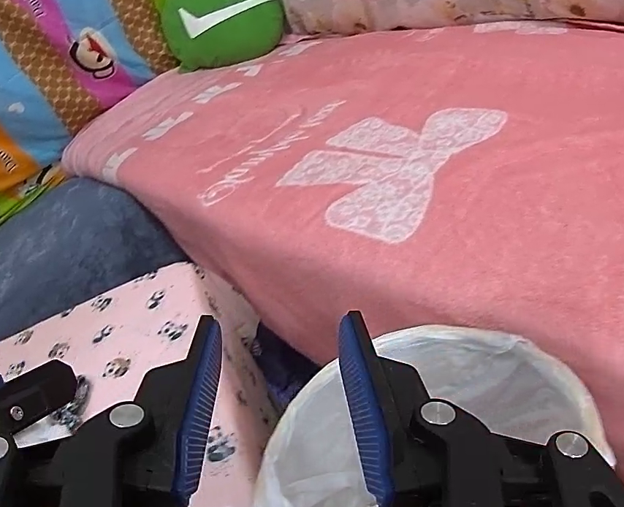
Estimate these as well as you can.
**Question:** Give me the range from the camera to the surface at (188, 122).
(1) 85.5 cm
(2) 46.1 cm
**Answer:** (1)

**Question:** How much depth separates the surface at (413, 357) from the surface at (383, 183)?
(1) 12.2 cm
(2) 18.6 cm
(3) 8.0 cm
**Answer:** (1)

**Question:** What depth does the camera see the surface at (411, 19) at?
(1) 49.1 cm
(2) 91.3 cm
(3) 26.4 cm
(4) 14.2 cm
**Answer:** (2)

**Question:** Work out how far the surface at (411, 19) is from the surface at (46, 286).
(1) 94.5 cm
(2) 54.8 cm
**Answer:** (1)

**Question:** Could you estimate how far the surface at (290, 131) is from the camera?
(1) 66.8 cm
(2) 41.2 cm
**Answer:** (1)

